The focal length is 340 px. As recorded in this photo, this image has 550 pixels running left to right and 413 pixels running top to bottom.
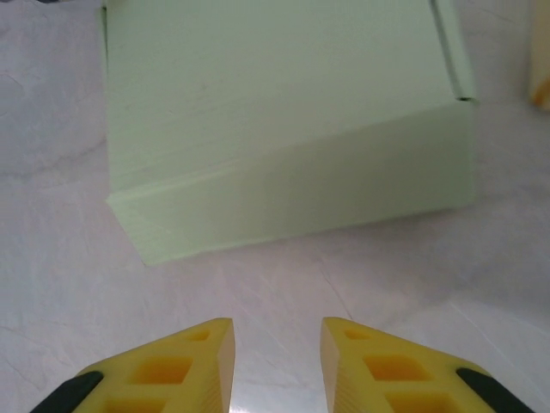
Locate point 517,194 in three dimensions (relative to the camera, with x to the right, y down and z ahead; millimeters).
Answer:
(100, -6, 135)

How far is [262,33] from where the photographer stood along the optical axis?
0.13 metres

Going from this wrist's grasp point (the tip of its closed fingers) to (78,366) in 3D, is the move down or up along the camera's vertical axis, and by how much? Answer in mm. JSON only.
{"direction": "down", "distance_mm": 62}

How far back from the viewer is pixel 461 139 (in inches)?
4.45

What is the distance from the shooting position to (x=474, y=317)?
0.446 ft

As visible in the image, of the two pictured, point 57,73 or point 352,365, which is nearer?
point 352,365

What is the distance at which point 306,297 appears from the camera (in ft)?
0.53

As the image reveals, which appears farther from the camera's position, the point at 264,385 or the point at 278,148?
the point at 264,385

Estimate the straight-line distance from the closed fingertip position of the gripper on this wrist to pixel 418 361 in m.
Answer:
0.04

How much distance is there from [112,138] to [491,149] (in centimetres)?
16.4

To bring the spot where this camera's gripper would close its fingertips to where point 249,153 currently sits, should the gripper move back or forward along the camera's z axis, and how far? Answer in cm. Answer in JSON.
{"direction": "forward", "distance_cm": 3.5}

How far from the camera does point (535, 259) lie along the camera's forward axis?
13.1cm

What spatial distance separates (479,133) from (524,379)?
0.322 feet

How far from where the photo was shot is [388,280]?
0.15 meters

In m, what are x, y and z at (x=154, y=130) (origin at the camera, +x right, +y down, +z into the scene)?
(-0.050, -0.033, 0.144)

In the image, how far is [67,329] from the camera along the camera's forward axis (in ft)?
0.69

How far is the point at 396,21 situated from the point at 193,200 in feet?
0.33

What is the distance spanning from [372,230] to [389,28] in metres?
0.08

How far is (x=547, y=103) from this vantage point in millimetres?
126

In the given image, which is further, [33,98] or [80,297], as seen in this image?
[33,98]

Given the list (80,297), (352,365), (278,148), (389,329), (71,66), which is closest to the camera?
(352,365)

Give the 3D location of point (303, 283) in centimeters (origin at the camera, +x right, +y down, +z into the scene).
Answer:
(1.6, 3.6, 16.1)

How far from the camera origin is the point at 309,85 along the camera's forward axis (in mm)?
123

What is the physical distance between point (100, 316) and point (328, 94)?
0.18 meters

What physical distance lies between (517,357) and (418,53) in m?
0.12

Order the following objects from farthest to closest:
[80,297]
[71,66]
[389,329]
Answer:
1. [71,66]
2. [80,297]
3. [389,329]

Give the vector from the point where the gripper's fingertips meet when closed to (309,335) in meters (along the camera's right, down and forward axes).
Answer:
(0.017, 0.025, 0.065)
